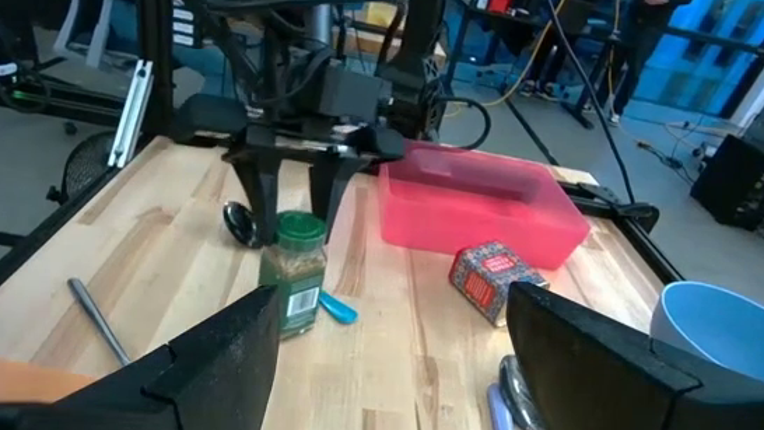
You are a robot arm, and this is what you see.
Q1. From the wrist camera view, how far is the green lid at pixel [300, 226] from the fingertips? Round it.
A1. 26 cm

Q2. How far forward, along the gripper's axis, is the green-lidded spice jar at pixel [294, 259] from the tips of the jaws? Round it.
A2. 22 cm

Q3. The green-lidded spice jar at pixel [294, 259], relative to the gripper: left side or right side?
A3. left

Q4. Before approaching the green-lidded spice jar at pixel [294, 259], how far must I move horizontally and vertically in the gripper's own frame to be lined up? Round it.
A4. 6 cm left / 9 cm down

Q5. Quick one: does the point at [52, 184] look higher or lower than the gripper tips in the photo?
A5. higher

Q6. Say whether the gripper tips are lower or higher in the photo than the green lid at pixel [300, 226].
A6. lower

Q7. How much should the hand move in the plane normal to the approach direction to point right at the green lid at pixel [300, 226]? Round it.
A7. 6 cm left / 7 cm down

